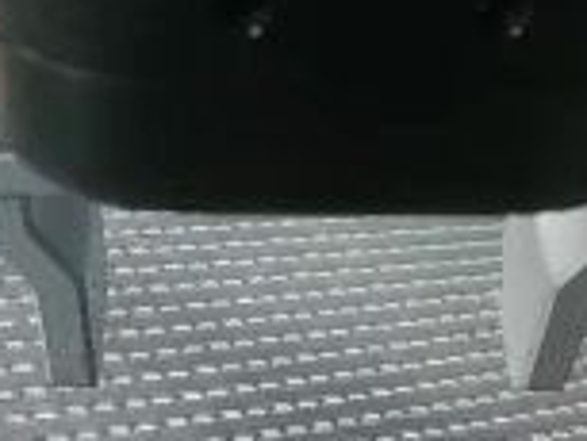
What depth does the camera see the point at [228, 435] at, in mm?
512
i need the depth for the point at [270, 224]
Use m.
0.648
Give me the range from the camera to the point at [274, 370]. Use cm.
55.5
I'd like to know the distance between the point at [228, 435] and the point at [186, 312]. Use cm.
7.9
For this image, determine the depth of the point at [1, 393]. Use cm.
48.8
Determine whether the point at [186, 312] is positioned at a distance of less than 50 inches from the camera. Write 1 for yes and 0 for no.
1
